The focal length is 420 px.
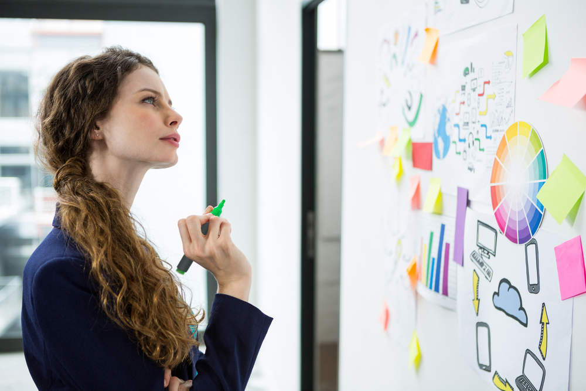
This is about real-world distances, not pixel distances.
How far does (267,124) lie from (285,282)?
36.1 inches

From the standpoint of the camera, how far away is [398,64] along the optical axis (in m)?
1.00

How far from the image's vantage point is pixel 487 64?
70 cm

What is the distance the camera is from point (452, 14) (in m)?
0.79

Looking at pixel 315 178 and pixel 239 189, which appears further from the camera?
pixel 239 189

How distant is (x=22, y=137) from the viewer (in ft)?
9.70

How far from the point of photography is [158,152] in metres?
0.84

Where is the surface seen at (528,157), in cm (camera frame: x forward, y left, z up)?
(62, -34, 5)

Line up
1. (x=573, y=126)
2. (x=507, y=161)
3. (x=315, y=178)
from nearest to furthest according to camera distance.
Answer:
(x=573, y=126), (x=507, y=161), (x=315, y=178)

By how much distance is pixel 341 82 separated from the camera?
100.0 inches

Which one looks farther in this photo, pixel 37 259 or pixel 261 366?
pixel 261 366

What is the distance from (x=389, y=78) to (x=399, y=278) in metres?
0.49

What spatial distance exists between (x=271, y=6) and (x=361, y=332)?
1.77 m

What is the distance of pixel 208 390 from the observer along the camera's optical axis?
70 cm

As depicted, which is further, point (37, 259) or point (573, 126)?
point (37, 259)

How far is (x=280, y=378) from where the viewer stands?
2.32m

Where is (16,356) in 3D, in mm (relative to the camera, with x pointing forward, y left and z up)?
(2947, 1922, -1115)

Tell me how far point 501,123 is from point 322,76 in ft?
6.48

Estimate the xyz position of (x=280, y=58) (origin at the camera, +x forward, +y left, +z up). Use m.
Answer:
(2.16, 0.06, 0.70)

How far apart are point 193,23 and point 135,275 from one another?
2.65 meters

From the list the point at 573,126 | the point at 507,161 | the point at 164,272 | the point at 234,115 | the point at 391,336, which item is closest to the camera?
the point at 573,126

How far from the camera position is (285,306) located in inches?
87.5

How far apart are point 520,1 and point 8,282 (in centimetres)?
346
